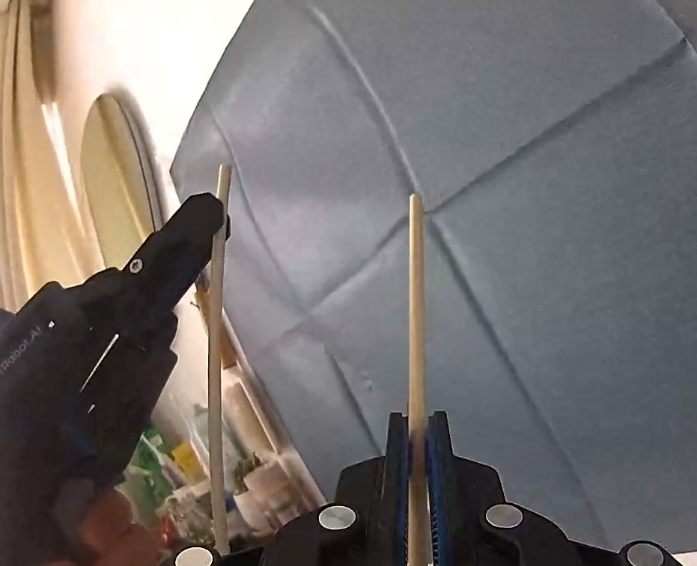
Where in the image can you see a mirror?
(121, 175)

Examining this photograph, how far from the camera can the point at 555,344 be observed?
0.27 meters

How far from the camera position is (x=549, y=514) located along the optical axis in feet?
1.00

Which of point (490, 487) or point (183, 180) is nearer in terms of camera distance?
point (490, 487)

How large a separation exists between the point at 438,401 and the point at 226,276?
344 mm

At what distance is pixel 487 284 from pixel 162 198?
22.71 inches

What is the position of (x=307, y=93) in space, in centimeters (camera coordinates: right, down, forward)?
(-4.0, -16.8, 38.4)

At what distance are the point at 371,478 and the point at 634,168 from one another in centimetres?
21.3

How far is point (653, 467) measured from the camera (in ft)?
0.76

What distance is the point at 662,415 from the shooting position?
0.22 meters

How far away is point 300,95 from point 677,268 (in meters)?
0.33

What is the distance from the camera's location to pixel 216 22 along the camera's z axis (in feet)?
1.54

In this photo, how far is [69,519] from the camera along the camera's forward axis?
0.399 feet

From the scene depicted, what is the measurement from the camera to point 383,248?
36.0 cm

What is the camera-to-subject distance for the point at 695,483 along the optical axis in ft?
0.69

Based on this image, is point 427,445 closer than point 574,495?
Yes

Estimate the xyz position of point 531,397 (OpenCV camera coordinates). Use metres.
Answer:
(0.125, 0.078, 0.292)
